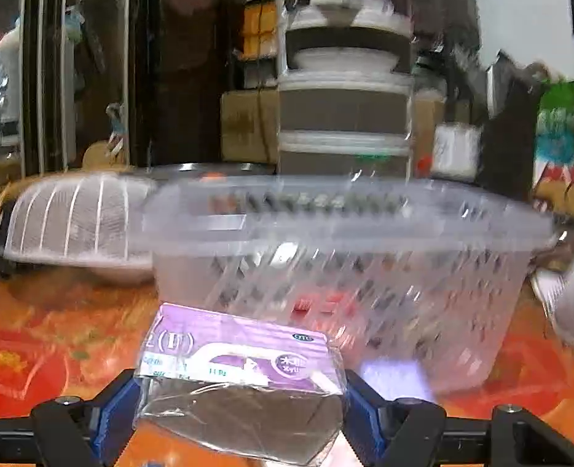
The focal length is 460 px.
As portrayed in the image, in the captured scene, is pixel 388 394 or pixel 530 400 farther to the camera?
pixel 530 400

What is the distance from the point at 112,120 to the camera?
225.4 cm

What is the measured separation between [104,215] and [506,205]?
1.221 feet

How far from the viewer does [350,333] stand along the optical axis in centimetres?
27.5

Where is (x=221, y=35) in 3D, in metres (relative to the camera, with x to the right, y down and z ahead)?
(-0.210, -0.682, 1.461)

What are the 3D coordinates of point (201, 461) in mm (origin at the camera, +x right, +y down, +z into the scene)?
(-48, 131, 237)

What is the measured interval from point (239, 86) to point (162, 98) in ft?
0.962

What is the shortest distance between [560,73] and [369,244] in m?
1.299

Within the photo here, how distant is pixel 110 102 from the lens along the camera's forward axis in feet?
7.393

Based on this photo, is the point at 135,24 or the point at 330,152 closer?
the point at 330,152

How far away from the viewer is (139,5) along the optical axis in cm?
118.4

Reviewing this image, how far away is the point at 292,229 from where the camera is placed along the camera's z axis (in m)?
0.239

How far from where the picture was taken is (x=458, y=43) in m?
1.100

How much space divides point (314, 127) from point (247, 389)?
64.7cm

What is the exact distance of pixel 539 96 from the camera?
24.10 inches

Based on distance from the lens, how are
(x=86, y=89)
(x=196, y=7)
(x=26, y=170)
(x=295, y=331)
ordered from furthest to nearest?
1. (x=86, y=89)
2. (x=196, y=7)
3. (x=26, y=170)
4. (x=295, y=331)

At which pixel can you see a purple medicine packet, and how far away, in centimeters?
(243, 373), 12.7 centimeters

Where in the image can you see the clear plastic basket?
(335, 262)

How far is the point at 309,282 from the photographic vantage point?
257mm
